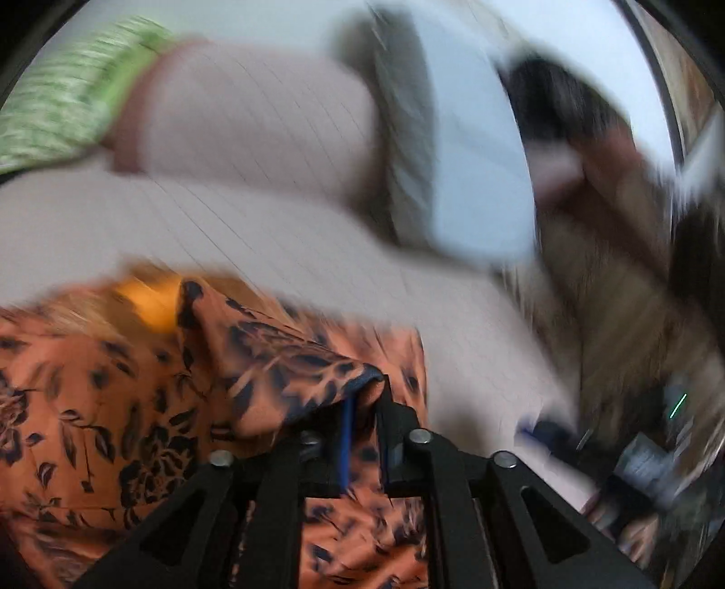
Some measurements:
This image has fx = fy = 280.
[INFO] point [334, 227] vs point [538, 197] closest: Point [334, 227].
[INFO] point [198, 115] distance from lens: 297 millimeters.
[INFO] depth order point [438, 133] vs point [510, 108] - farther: Point [510, 108].
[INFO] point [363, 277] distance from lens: 375 millimeters.
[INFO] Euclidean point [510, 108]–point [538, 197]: 246 millimeters.
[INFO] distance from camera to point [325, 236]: 391 millimeters.
